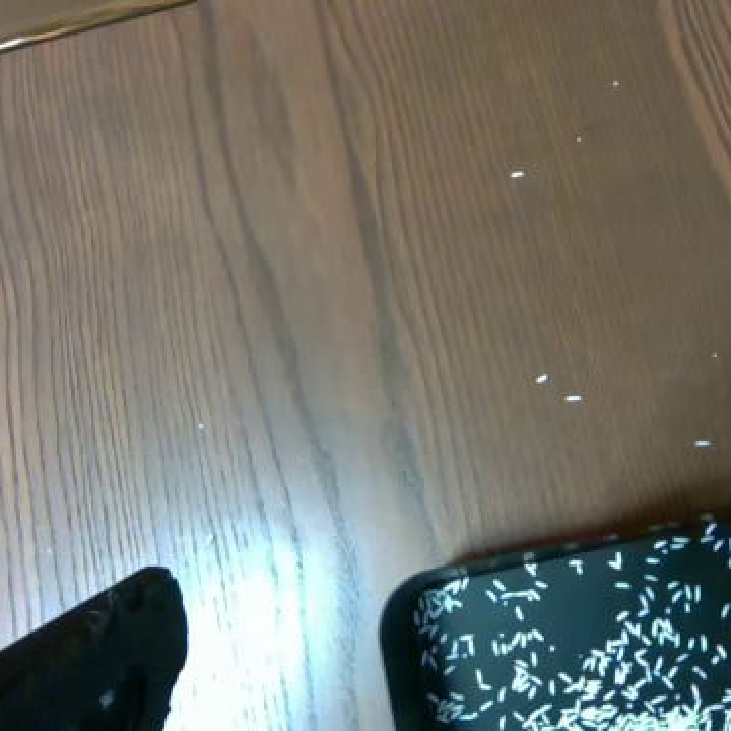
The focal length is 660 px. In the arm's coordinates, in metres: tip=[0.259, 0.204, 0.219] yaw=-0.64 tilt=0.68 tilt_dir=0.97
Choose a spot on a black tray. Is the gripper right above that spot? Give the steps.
Black tray: pixel (581, 610)
Going straight down, the gripper lands at: (471, 539)
Error right in the image: about 0.052 m
Error up in the image: about -0.031 m
Image right, in the arm's axes = (cos(yaw), sin(yaw)) = (cos(-0.64), sin(-0.64)) = (0.802, -0.597)
Image up, in the arm's axes = (-sin(yaw), cos(yaw)) = (0.597, 0.802)
Move = error right * image right + error up * image up = 0.052 * (0.802, -0.597) + (-0.031) * (0.597, 0.802) = (0.023, -0.056) m
New position = tip + move = (0.259, 0.204) + (0.023, -0.056) = (0.282, 0.148) m
Length of the move = sqrt(0.023^2 + (-0.056)^2) = 0.061 m
Lined up (within 0.02 m)? 0.061 >= 0.02, so no
